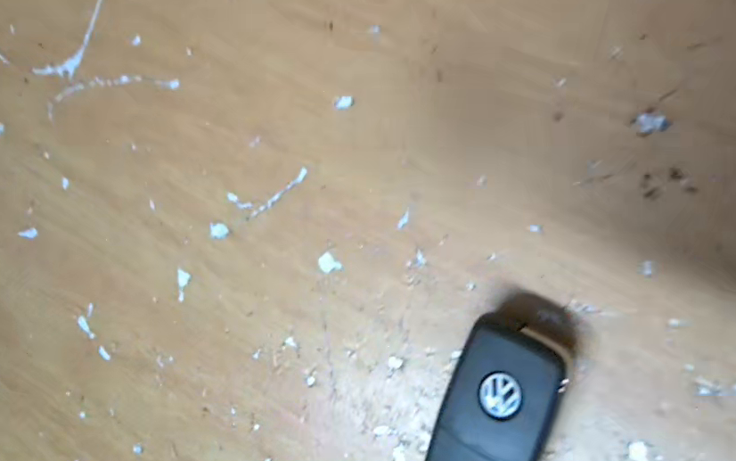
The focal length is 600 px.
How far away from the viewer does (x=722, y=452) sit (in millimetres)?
154

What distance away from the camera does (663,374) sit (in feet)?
0.532

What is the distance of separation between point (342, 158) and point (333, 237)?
0.026 meters

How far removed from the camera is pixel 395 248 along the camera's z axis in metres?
0.206

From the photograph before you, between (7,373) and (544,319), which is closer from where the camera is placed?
(544,319)

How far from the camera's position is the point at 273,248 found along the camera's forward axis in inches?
9.11

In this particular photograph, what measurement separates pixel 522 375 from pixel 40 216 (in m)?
0.229

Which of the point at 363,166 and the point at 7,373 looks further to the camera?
the point at 7,373

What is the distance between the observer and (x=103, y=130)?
273 mm

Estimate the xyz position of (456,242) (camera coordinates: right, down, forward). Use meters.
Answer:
(0.031, 0.004, 0.195)

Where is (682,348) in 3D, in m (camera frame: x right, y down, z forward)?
(0.092, 0.032, 0.159)

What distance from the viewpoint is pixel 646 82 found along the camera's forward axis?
16.3 cm

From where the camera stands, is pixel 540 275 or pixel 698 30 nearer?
pixel 698 30

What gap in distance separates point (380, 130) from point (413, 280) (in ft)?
0.161

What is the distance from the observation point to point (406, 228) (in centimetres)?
20.4

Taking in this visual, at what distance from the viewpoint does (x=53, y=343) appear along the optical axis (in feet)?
0.962

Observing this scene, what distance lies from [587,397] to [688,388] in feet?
0.098

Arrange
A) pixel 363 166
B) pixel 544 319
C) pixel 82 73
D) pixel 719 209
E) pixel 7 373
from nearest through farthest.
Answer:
1. pixel 719 209
2. pixel 544 319
3. pixel 363 166
4. pixel 82 73
5. pixel 7 373

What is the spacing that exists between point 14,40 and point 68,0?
0.036 m

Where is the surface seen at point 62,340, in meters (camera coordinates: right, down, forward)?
(-0.129, 0.045, 0.290)

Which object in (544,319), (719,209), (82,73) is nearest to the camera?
(719,209)

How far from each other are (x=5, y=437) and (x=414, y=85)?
0.252 metres

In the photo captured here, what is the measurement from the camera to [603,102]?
16.9 centimetres
